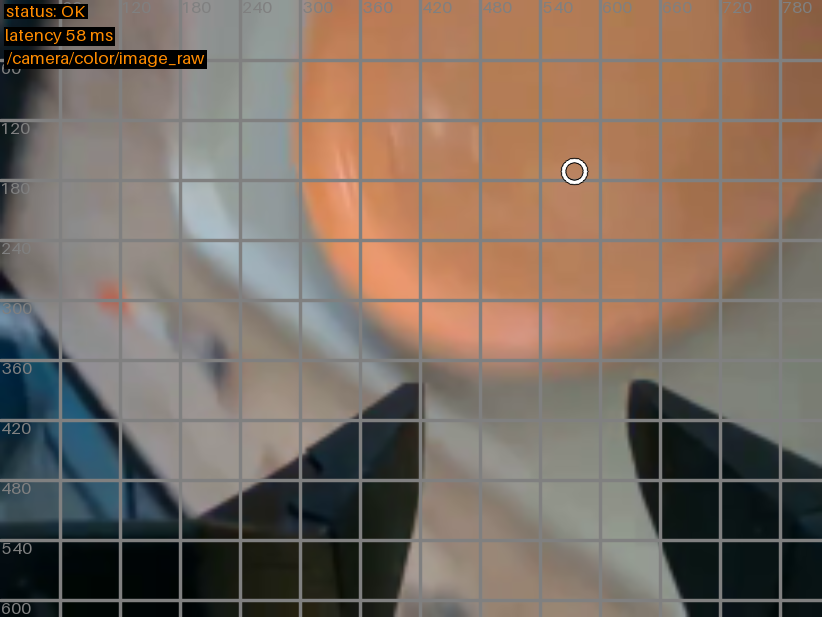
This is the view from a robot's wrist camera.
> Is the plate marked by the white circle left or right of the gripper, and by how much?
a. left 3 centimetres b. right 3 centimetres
b.
